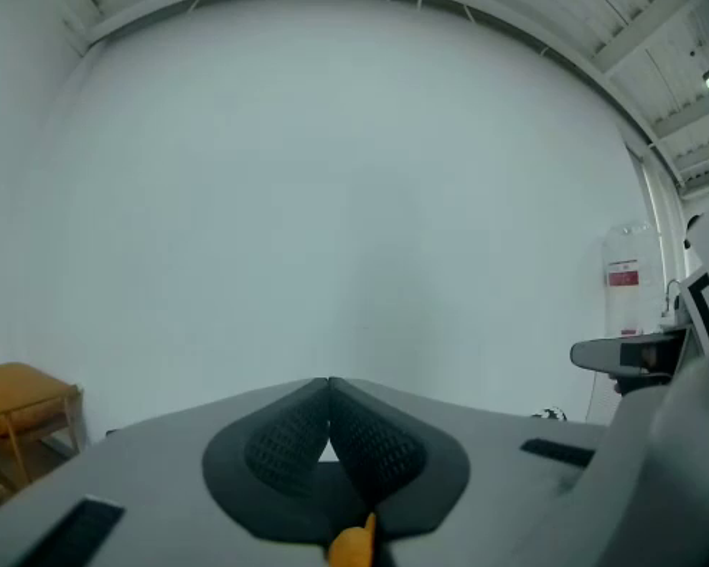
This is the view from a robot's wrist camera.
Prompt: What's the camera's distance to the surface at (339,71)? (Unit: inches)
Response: 23.0 inches

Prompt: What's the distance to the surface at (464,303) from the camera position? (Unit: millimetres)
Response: 598 millimetres

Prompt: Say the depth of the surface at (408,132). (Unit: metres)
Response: 0.604 metres

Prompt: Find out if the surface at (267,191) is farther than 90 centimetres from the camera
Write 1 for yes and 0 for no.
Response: 0

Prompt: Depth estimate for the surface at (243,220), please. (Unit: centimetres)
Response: 51.1 centimetres

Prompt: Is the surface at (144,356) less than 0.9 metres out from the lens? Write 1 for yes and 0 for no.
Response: 1

